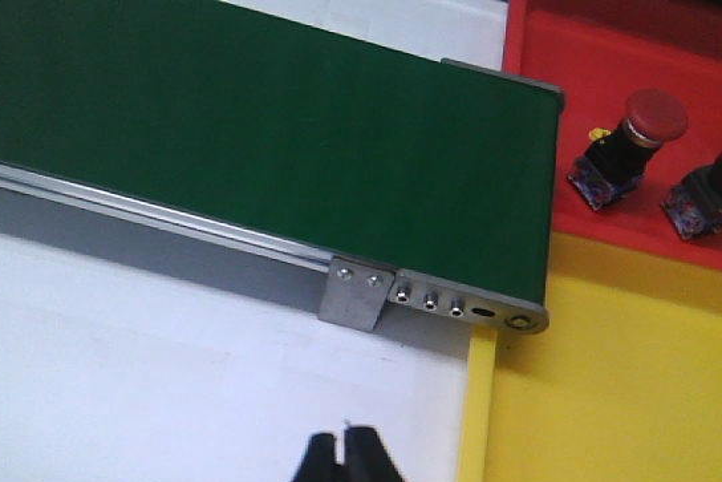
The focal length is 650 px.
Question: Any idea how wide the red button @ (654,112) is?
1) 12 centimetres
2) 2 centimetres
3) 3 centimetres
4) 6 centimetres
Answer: 3) 3 centimetres

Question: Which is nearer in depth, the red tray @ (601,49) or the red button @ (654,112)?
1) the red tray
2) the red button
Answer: 2) the red button

